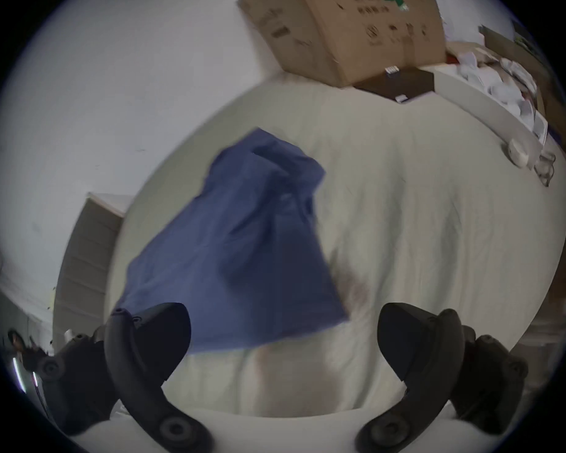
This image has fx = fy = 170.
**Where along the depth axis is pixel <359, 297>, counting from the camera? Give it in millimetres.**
144

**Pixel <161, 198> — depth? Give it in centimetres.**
34.5

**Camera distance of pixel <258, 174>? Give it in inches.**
9.2

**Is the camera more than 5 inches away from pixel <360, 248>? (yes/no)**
Yes.

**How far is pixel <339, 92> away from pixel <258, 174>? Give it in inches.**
10.0

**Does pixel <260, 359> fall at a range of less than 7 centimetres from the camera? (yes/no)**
No.

